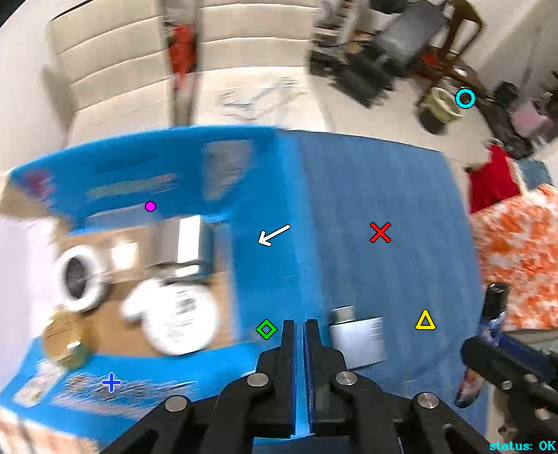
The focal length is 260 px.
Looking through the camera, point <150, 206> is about 10.1 inches away.
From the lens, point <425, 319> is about 11.3 inches away.
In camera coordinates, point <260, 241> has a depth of 8.5 inches.
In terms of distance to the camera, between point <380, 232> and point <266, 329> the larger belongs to point <380, 232>.
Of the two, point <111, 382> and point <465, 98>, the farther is point <465, 98>.
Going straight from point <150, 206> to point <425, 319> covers 13.9 inches.
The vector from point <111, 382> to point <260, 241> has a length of 8.0 inches.
